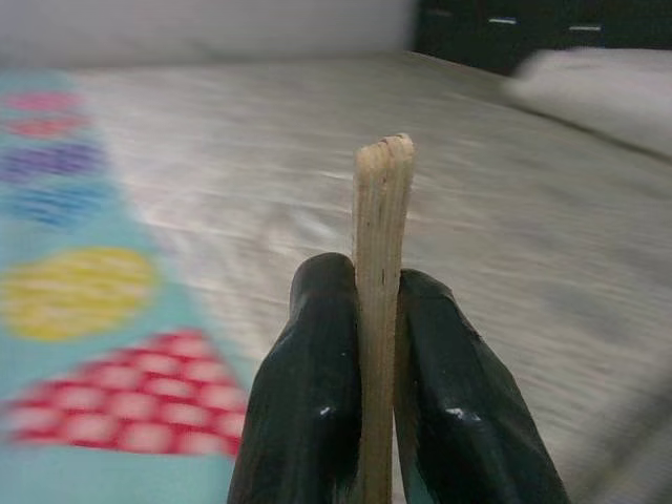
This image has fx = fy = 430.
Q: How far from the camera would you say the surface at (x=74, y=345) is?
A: That's 33.5 centimeters.
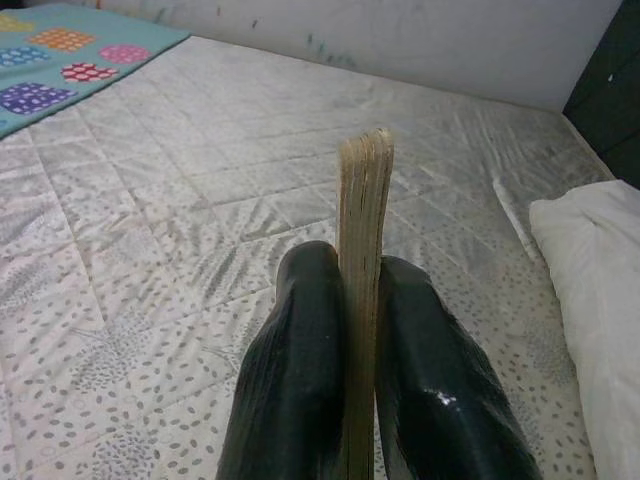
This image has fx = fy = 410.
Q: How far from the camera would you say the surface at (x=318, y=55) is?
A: That's 129.9 centimeters.
